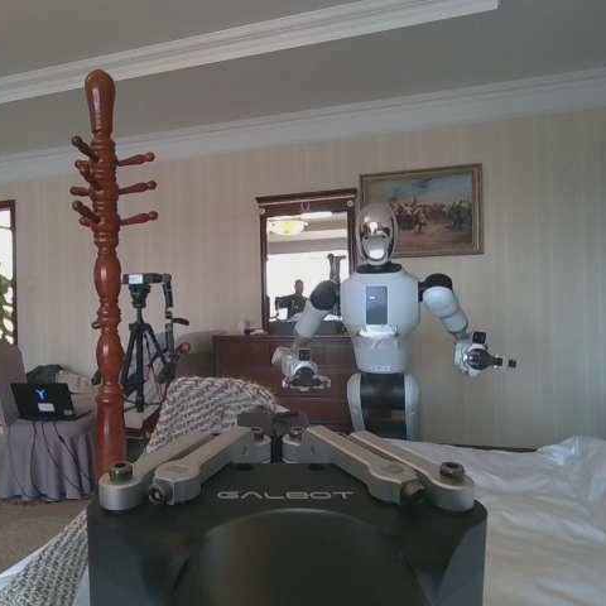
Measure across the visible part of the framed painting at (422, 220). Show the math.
Real size ≈ 59.3 cm
Opposite edges: (420, 169), (424, 255)
Size in pixels = √((424 − 420)² + (255 − 169)²) = 86 px
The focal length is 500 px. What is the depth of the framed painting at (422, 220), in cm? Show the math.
Distance = focal length × real size / size in pixels = 500 × 59.3 / 86 = 344.8 cm
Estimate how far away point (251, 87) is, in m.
3.208
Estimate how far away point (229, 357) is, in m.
3.433
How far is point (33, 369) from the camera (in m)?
4.119
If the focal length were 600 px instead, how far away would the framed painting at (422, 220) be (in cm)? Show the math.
Distance = focal length × real size / size in pixels = 600 × 59.3 / 86 = 413.7 cm
